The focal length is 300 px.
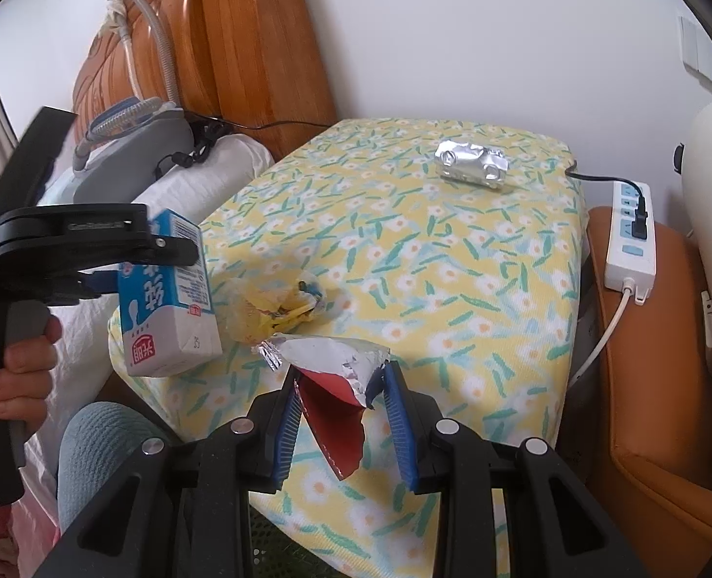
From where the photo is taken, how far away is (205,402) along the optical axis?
0.568 feet

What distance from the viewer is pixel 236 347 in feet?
0.657

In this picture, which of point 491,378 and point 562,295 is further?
point 562,295

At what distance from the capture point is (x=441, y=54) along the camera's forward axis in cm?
35.5

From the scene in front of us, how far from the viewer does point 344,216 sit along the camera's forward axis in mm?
282

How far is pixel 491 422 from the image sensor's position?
13.6 cm

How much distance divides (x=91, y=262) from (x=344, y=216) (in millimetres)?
220

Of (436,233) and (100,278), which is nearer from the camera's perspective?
(100,278)

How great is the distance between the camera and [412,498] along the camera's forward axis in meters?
0.119

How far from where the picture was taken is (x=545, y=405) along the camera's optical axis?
5.27 inches

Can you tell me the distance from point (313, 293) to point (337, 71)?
19.18 inches

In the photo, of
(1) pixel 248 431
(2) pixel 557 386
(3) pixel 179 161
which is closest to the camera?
(1) pixel 248 431

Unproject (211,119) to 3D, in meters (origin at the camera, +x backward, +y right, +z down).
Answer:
(-0.415, -0.246, -0.295)

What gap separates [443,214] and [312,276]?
0.129 m

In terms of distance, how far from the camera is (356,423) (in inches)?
4.54

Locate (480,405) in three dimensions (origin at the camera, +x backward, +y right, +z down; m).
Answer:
(-0.144, 0.068, 0.062)

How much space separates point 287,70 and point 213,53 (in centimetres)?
15.7

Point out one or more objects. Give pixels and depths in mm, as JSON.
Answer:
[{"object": "red foil wrapper", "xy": [338, 389], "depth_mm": 99}]
